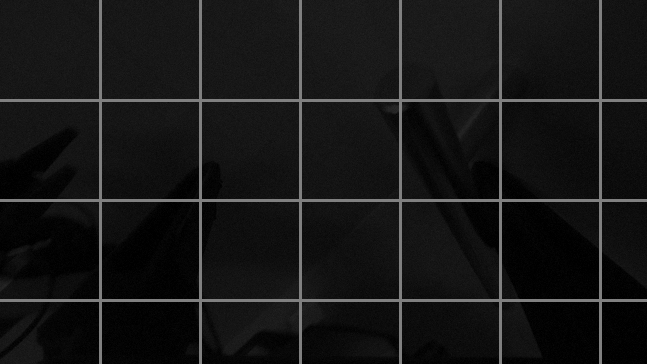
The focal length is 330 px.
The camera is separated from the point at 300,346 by 59 cm.
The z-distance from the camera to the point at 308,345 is 58 cm.
